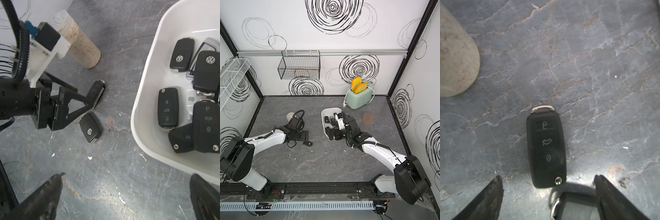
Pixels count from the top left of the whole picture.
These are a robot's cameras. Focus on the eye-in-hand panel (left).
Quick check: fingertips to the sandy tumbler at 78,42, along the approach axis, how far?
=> 26.6 cm
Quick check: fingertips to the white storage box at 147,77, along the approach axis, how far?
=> 14.0 cm
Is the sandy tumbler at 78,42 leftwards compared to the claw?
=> yes
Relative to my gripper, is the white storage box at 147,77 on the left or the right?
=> right
